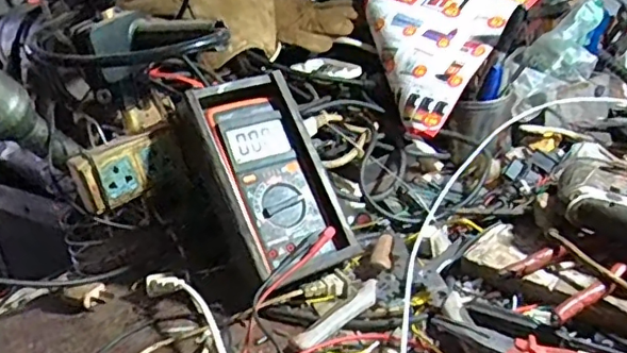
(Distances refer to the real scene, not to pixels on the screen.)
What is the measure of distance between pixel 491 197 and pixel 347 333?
0.275 m

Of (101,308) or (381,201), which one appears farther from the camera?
(381,201)

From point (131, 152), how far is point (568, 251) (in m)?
0.408

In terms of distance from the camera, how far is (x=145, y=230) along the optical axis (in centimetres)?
63.5

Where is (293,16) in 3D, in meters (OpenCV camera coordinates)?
(-0.029, -0.234, 0.876)

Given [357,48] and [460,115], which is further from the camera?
[357,48]

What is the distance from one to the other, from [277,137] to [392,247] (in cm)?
15.7

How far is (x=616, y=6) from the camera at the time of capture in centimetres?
92.6

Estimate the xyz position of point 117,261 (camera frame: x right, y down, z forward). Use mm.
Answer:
(-201, 87, 623)

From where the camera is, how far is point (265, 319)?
1.722 feet

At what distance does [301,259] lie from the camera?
1.822 feet

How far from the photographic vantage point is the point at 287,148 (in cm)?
59.6

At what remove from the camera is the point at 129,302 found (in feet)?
1.873

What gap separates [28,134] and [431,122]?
1.360 ft

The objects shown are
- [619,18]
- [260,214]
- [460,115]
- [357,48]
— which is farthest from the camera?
[619,18]

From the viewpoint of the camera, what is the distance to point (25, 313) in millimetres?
569

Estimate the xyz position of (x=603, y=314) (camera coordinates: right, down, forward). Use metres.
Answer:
(0.233, 0.111, 0.471)

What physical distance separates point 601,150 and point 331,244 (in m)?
0.370

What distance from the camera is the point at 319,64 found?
0.845 metres

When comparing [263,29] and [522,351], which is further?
[263,29]

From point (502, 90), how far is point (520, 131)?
57 mm

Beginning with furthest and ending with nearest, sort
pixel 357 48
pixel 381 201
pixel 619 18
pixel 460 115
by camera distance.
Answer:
1. pixel 619 18
2. pixel 357 48
3. pixel 460 115
4. pixel 381 201

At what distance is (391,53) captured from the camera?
2.520ft
